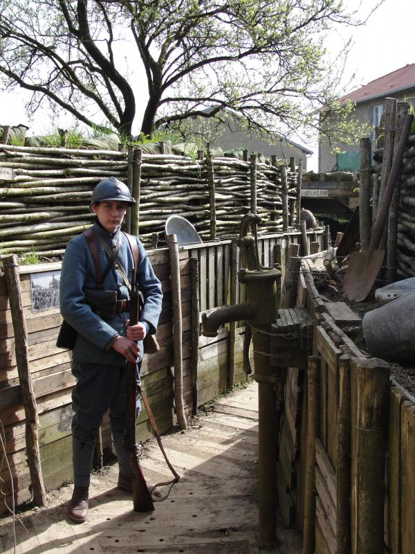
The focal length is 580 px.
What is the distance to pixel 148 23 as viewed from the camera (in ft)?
45.7

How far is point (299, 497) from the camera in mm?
3621

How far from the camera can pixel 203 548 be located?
3.63m

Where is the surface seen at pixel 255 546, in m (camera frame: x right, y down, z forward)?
(0.30, 1.69, 3.61)

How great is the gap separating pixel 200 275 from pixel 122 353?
297 centimetres

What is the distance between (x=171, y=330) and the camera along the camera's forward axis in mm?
5754

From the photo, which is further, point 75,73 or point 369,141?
point 75,73

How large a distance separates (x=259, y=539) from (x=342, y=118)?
1531 cm

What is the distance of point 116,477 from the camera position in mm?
4609

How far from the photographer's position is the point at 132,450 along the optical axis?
369 centimetres

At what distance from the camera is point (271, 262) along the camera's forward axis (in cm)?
815

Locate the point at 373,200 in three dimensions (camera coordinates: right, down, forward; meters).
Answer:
(1.47, -0.67, 5.07)

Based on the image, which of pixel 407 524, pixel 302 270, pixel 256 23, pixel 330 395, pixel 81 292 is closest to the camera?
pixel 407 524

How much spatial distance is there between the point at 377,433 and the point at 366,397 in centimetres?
12

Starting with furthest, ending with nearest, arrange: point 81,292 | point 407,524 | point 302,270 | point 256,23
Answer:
point 256,23
point 302,270
point 81,292
point 407,524

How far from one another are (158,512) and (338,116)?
51.2 ft

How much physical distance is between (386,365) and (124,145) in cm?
447

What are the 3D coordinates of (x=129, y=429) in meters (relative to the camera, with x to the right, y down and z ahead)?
(-0.50, 0.97, 3.67)

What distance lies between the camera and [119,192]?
3602mm

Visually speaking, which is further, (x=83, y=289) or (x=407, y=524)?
(x=83, y=289)

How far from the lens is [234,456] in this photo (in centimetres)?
516

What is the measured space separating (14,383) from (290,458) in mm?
1946

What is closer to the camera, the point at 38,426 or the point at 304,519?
the point at 304,519
